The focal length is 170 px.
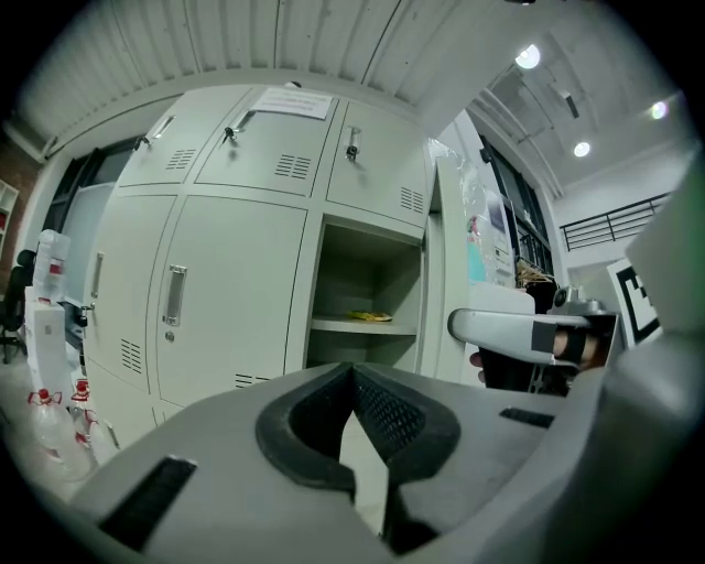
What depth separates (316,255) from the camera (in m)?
0.301

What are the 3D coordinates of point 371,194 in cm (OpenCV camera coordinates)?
(4.2, -19.7, 34.9)

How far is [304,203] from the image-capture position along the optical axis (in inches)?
11.91

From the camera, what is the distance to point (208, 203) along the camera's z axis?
0.810ft

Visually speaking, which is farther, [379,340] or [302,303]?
[379,340]

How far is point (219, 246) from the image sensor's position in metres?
0.249

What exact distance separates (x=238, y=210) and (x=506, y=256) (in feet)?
6.293

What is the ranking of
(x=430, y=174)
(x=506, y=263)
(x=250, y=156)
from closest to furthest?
(x=250, y=156)
(x=430, y=174)
(x=506, y=263)

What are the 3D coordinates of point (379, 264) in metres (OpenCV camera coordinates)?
(0.118, -0.073, 0.733)

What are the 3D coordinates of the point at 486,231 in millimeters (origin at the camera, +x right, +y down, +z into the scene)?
(569, -212, 584)

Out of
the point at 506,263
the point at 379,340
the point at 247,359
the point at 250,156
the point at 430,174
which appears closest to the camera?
the point at 247,359

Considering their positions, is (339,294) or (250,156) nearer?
(250,156)

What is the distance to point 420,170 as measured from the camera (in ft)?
1.343

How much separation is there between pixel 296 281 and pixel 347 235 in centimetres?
21.9

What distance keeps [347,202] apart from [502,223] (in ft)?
6.081

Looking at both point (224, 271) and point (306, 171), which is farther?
point (306, 171)

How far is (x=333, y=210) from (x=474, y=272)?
39.9 centimetres

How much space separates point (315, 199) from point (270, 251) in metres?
0.136

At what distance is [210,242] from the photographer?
0.801ft

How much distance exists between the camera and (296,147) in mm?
310

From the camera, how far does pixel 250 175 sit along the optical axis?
27.6 cm

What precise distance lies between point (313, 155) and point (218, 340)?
0.422 m

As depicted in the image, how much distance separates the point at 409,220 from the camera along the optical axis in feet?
1.215
